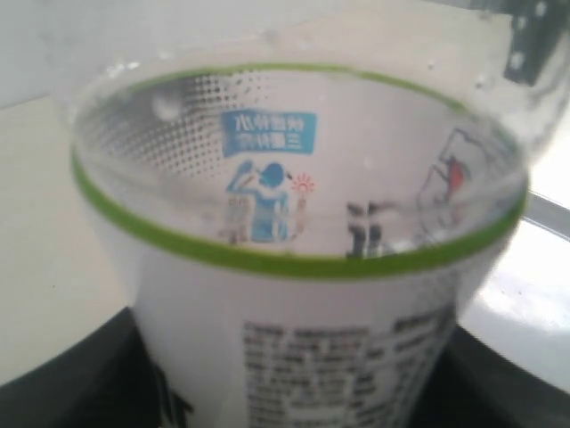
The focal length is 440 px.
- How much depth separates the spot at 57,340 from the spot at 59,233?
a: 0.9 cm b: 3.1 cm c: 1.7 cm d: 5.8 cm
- d
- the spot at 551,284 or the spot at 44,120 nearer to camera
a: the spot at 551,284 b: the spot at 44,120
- a
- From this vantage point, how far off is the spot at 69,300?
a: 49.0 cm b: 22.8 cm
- b
